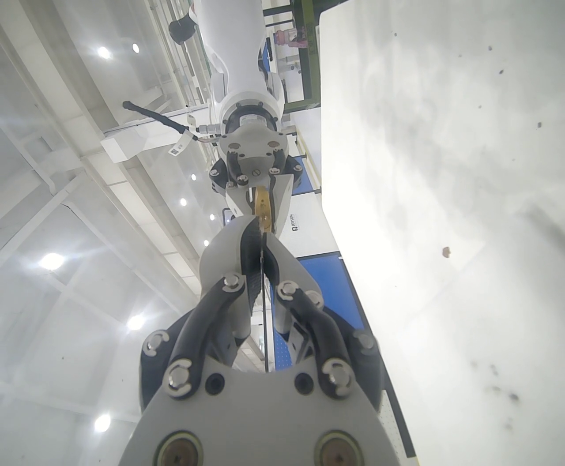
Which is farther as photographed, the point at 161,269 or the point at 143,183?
the point at 161,269

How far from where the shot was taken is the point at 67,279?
134.56 inches

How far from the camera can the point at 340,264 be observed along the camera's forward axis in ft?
8.605

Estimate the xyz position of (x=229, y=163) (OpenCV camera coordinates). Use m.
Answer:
(-0.034, -0.065, 0.189)

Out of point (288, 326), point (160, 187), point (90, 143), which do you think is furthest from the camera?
point (160, 187)

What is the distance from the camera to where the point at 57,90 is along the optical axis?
9.771 feet

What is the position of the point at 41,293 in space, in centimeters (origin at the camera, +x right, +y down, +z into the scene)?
(-354.3, 91.4, 304.5)

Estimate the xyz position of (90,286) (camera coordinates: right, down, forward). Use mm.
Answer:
(-3228, 937, 3711)

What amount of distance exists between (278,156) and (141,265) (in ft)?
17.653

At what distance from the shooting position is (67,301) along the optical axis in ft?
11.010

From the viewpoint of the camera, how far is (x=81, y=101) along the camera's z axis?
10.594 ft

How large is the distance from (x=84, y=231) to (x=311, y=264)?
4117mm

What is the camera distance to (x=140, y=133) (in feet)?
13.141

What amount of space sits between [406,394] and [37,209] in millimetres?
5132

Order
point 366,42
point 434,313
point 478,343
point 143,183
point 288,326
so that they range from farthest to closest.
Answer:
point 143,183, point 366,42, point 434,313, point 478,343, point 288,326

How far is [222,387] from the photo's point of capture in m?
0.061

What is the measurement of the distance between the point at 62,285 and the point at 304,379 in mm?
4809

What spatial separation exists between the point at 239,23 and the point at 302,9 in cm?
143.7

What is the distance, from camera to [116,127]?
3.977 meters

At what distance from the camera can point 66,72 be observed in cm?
297.3

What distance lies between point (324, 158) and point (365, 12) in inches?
16.20

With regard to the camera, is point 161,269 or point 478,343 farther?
point 161,269
